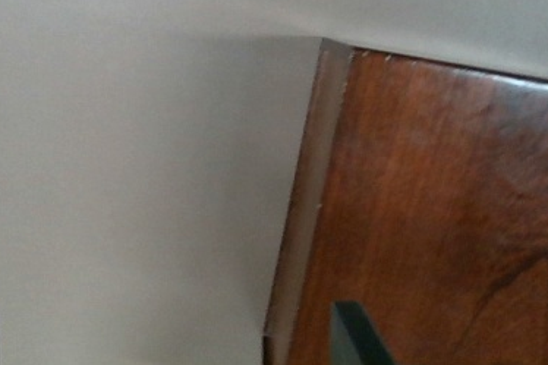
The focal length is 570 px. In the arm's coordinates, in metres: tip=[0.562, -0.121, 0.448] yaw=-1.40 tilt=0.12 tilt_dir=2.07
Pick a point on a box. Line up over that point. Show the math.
Box: pixel (488, 258)
Where the gripper would land: (239, 119)
Gap right in the image ≈ 0.183 m
Gap up in the image ≈ -0.069 m
Image right, in the arm's axes = (cos(yaw), sin(yaw)) = (cos(-1.40), sin(-1.40)) = (0.170, -0.985)
Image up, in the arm's axes = (-sin(yaw), cos(yaw)) = (0.985, 0.170)
Move = gap right * image right + gap up * image up = 0.183 * (0.170, -0.985) + (-0.069) * (0.985, 0.170) = (-0.037, -0.192) m
New position = tip + move = (0.562, -0.121) + (-0.037, -0.192) = (0.525, -0.313) m
Length of the move = sqrt((-0.037)^2 + (-0.192)^2) = 0.196 m
Lined up before moving (within 0.02 m)? 0.196 >= 0.02, so no
